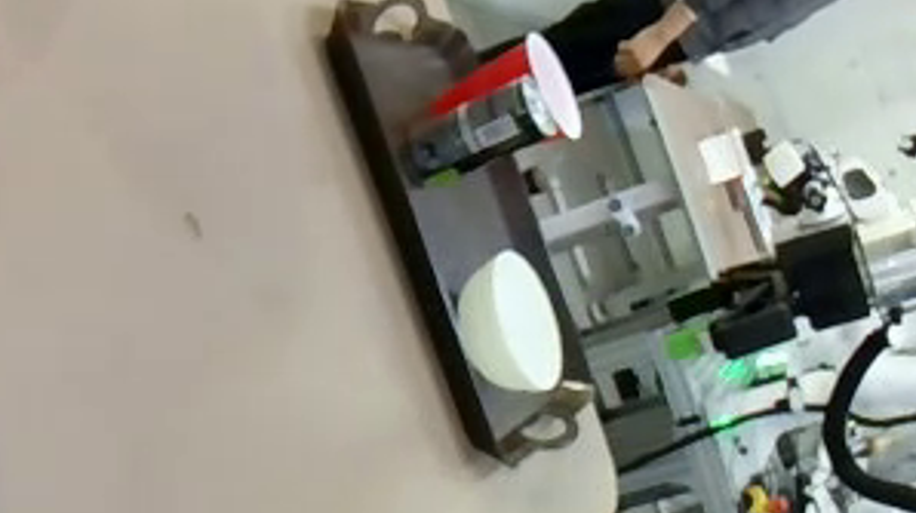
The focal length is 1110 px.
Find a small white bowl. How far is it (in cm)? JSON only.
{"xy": [505, 321], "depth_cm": 87.5}
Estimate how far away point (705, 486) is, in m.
2.473
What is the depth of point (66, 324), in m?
0.526
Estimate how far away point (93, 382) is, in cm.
52.9
